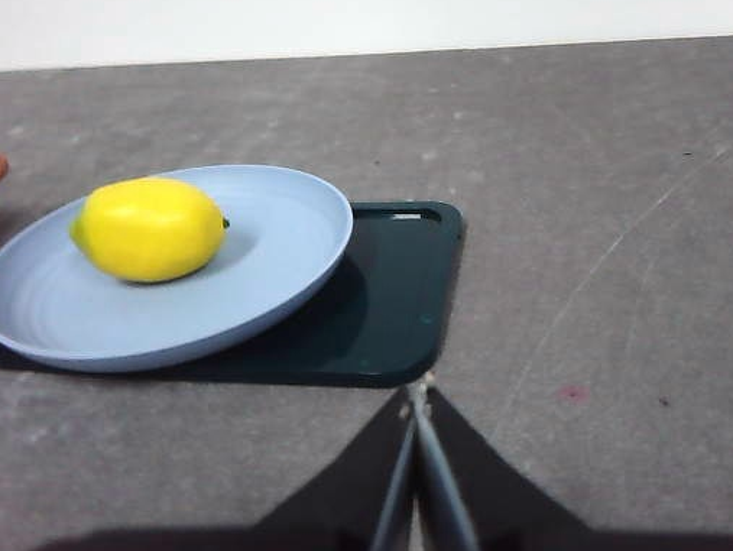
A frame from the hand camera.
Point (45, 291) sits 0.376 metres from the camera.
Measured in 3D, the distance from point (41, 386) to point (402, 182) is 0.262 metres.
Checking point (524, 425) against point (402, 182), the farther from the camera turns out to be point (402, 182).
